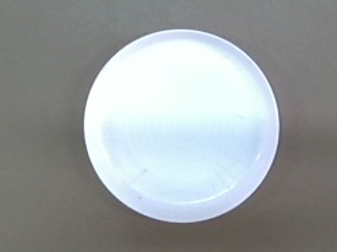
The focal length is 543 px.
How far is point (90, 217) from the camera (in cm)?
54.8
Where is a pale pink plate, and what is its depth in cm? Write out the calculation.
Position in the image: (179, 125)
Opposite edges: (84, 126), (278, 126)
Size in the image = 278 − 84 = 194 px
Real size ≈ 18.5 cm
Depth = focal length × real size / size in the image = 543 × 18.5 / 194 = 51.8 cm
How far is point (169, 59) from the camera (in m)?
0.512
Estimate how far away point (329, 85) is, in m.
0.522
